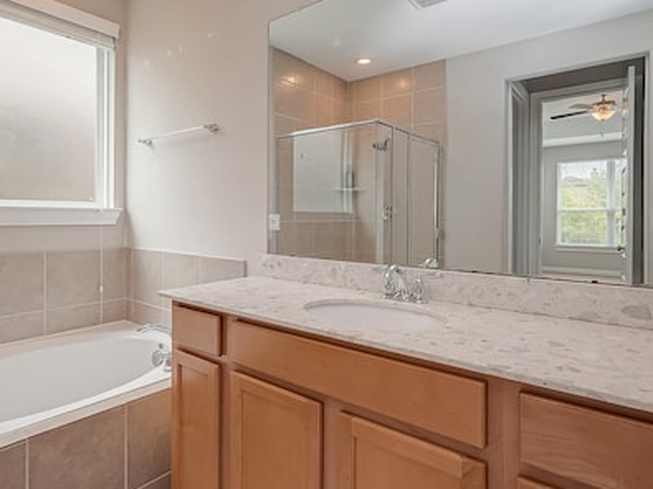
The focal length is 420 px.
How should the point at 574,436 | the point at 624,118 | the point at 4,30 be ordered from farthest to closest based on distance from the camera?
the point at 4,30
the point at 624,118
the point at 574,436

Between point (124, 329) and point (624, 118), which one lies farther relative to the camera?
point (124, 329)

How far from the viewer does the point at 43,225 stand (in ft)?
6.73

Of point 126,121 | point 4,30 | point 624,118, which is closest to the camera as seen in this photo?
point 624,118

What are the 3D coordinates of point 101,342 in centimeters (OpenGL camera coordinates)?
(-126, -55, -216)

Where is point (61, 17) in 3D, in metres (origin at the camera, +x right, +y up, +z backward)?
(-1.50, 1.29, -2.03)

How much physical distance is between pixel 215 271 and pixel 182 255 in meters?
0.28

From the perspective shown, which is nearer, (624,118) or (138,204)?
(624,118)

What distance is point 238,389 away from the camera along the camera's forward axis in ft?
4.20

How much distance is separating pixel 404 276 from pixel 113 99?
2.08m

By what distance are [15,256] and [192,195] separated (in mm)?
993

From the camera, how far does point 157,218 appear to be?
231cm

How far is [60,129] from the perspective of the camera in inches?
86.2

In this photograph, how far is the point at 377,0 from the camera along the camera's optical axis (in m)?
1.56

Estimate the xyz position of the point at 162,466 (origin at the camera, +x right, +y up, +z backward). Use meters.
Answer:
(-0.68, -0.90, -1.65)

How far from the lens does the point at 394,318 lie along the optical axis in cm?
145

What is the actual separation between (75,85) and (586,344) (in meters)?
2.68

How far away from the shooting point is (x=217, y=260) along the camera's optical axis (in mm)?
2041

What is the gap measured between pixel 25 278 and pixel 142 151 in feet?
3.21

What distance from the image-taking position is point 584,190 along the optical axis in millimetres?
1331

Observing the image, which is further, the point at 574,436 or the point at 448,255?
the point at 448,255

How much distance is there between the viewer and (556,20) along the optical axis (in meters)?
1.33

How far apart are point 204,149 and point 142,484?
152cm
